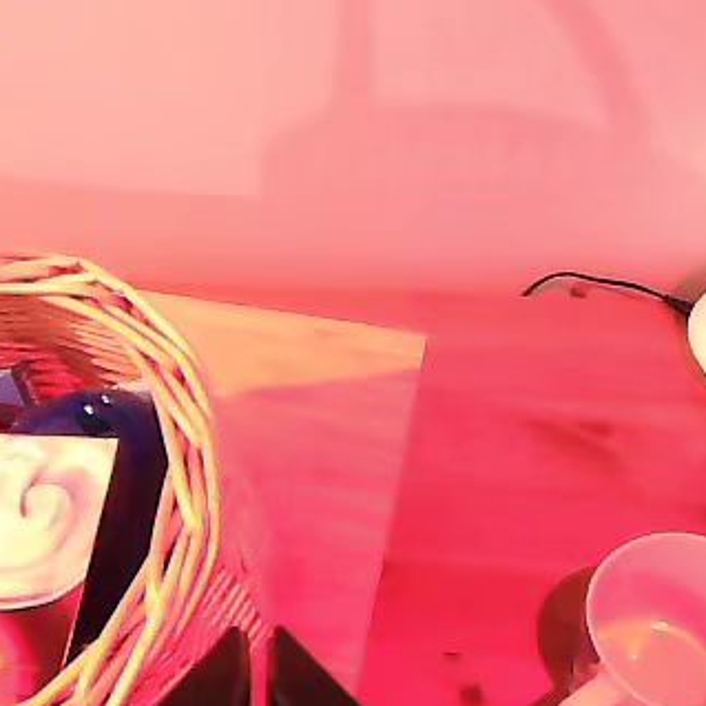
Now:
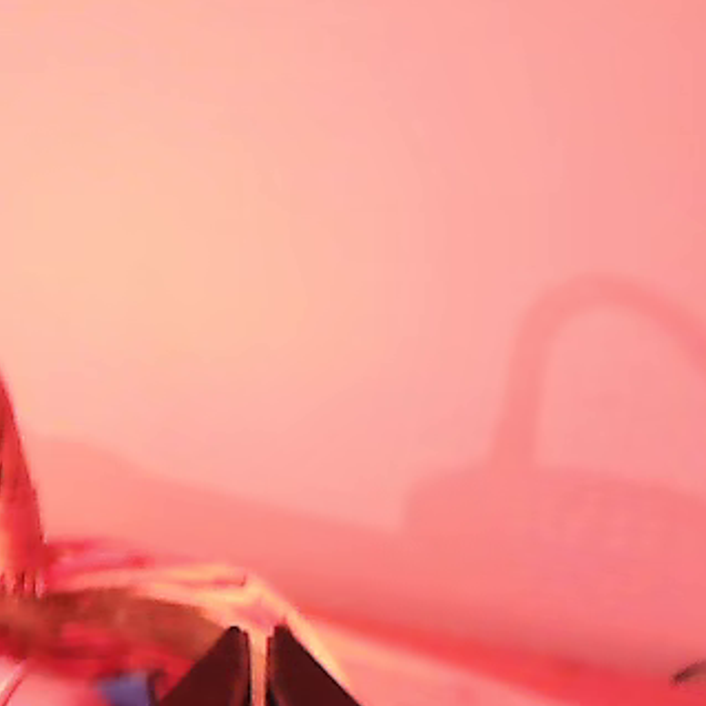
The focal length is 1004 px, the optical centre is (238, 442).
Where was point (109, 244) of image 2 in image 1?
out of view
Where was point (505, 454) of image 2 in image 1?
[338, 92]
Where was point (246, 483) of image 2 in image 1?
[91, 165]
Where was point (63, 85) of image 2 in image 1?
out of view
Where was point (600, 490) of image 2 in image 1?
[434, 115]
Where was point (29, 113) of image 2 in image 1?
out of view
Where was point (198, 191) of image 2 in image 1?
out of view
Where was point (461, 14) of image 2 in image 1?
out of view
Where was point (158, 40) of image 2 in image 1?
out of view
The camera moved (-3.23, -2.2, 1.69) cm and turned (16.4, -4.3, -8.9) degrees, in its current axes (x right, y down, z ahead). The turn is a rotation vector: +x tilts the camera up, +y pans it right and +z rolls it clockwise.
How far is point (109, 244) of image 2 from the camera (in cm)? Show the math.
Same point in image 1: out of view, so can't triangulate
Depth ≈ 52.3 cm
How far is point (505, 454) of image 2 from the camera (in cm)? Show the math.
Same point in image 1: (338, 92)
Lens distortion: small
Without the rotation = (338, 92) rotated by (-16.4, 4.3, 8.9) degrees = (437, 414)
Parallax in x = 437 - 505 = -68 px
Pixels from centre = 437 - 238 = 199 px
Depth = (focal length · move right - pixels from centre · move ahead) / parallax = (1004 · (-3.23) - 199 · 1.69) / (-68) = (-3242.92 - 336.31) / (-68) = -3579.23 / (-68) = 52.6 cm
